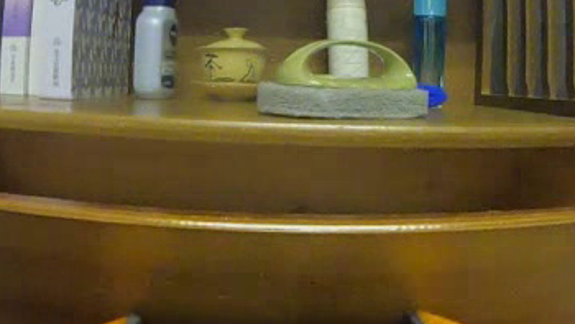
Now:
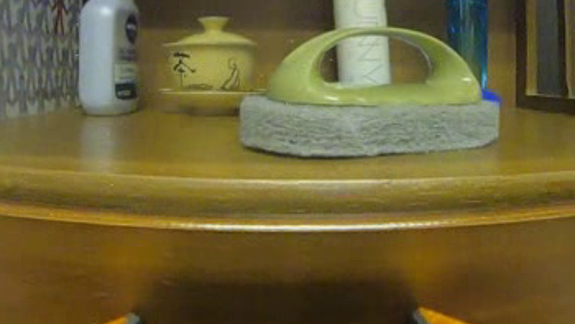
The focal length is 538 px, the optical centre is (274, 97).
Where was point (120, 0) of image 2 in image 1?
[166, 13]
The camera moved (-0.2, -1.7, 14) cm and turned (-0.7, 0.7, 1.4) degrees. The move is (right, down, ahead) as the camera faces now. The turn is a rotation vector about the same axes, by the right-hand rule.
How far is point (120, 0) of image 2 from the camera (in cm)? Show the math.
Match in image 1: (166, 13)
Lens distortion: too large to triangulate
Depth: about 38.6 cm
